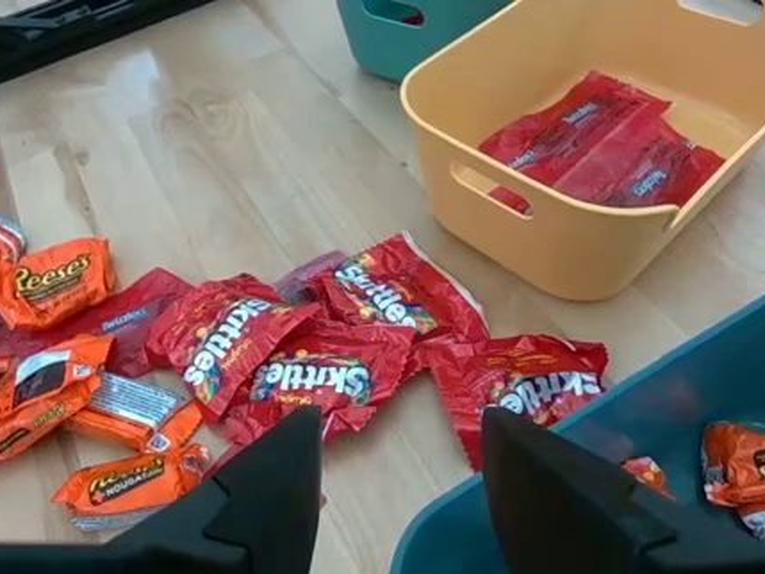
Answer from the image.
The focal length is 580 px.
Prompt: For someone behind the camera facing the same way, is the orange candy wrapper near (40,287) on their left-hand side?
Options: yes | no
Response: yes

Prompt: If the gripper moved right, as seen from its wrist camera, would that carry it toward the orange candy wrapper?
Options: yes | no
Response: no

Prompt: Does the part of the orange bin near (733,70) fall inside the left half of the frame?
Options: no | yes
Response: no

